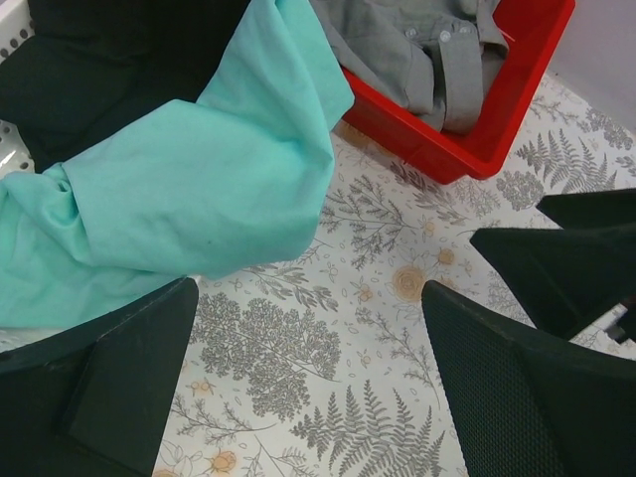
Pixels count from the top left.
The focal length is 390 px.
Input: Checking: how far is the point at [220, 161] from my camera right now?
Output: About 28 cm
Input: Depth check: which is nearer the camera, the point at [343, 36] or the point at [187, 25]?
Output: The point at [187, 25]
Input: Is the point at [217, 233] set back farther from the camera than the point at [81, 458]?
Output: Yep
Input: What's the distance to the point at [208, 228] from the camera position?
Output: About 26 cm
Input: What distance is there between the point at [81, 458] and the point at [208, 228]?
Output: About 19 cm
